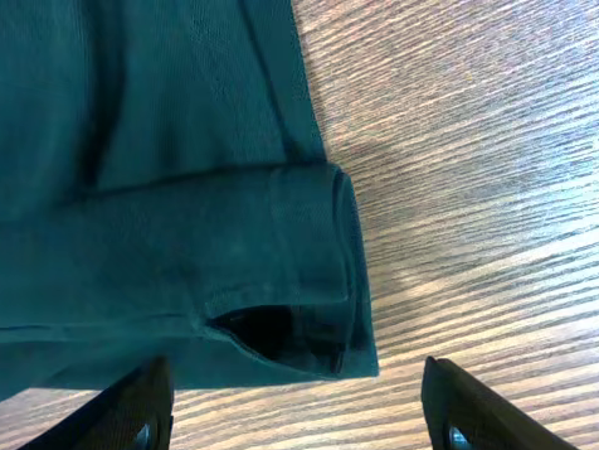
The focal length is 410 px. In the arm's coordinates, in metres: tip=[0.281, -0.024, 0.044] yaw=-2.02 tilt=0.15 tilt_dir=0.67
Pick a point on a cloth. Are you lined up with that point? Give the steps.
Cloth: pixel (132, 218)
Spot straight below the gripper: (326, 282)
Offset right in the picture ~ -0.072 m
Offset up in the picture ~ 0.015 m
Picture right, in the arm's axes = (cos(yaw), sin(yaw)) = (cos(-2.02), sin(-2.02)) = (-0.434, -0.901)
Picture up, in the arm's axes = (-sin(yaw), cos(yaw)) = (0.901, -0.434)
Move = offset right * picture right + offset up * picture up = -0.072 * (-0.434, -0.901) + 0.015 * (0.901, -0.434) = (0.045, 0.058) m
New position = tip + move = (0.281, -0.024) + (0.045, 0.058) = (0.326, 0.034) m
Length of the move = sqrt(0.045**2 + 0.058**2) = 0.073 m
Lined up (within 0.02 m)? 0.073 >= 0.02, so no
